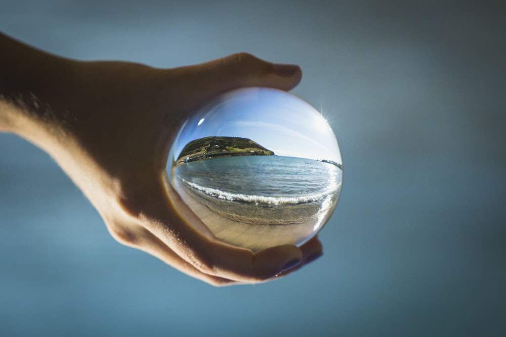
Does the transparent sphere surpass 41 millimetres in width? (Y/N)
Y
